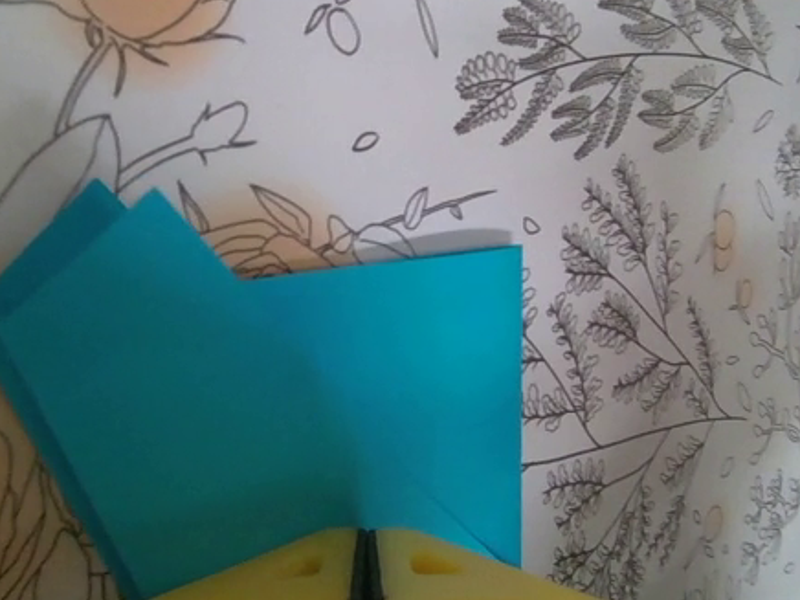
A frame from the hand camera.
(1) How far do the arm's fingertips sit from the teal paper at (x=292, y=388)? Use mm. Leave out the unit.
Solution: 27
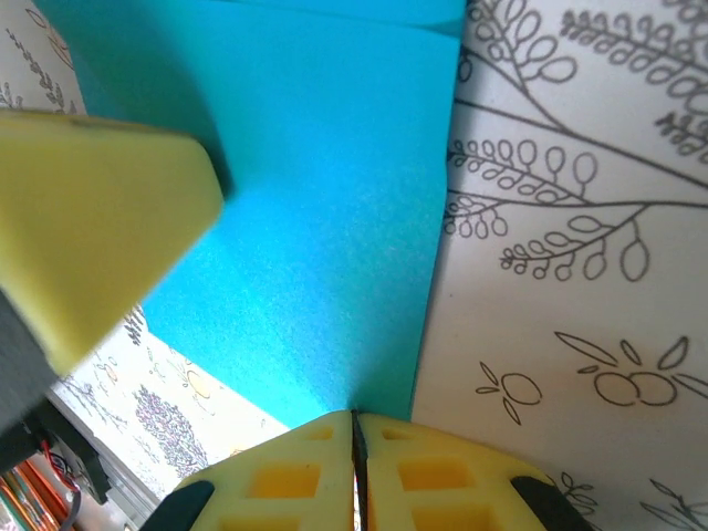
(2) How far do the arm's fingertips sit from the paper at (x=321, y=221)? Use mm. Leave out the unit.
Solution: 48
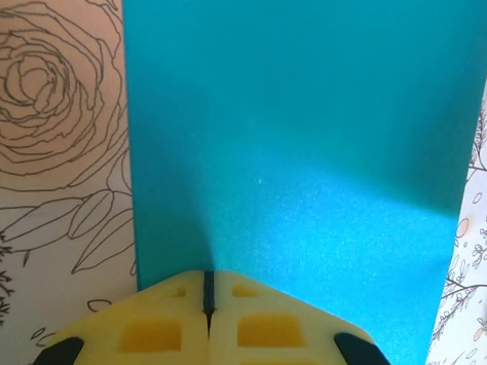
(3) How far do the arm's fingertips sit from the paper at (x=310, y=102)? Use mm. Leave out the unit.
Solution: 51
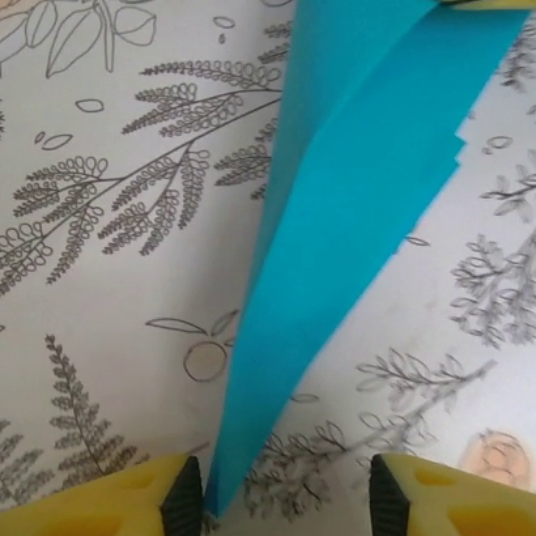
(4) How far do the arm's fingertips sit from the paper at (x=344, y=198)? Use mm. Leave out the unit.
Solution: 58
